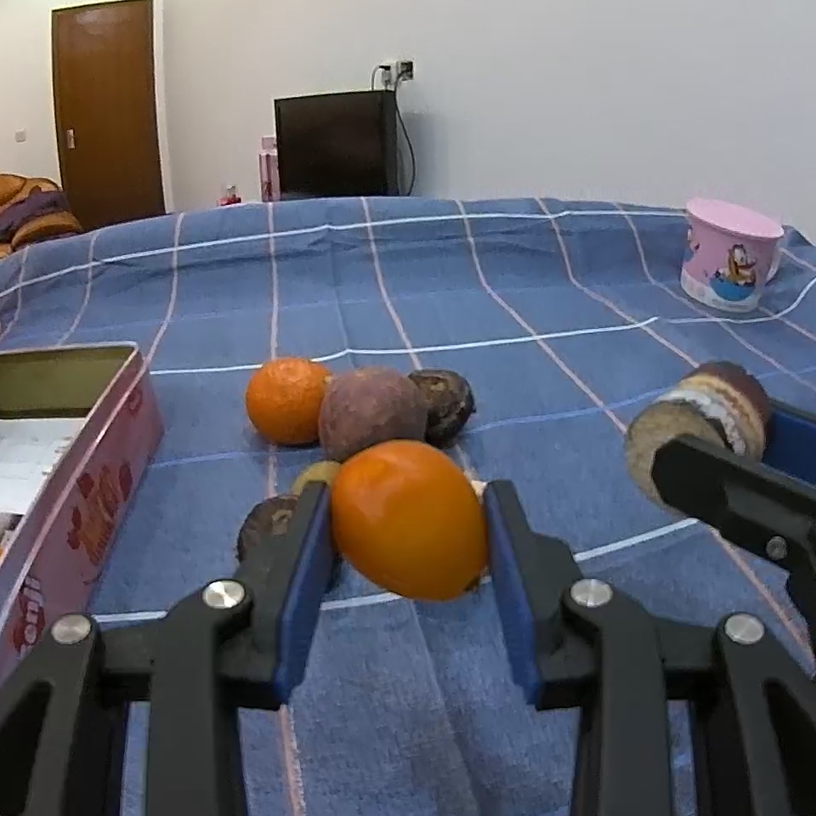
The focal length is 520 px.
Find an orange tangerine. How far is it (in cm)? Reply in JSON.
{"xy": [287, 400], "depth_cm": 23.5}
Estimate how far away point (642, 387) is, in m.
0.291
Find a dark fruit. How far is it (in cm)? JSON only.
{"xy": [444, 402], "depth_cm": 24.3}
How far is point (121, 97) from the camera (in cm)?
337.5
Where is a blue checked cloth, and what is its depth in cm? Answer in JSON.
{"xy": [593, 328], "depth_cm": 36.6}
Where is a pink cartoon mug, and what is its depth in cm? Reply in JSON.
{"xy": [729, 266], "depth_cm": 39.7}
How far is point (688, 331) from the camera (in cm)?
36.0
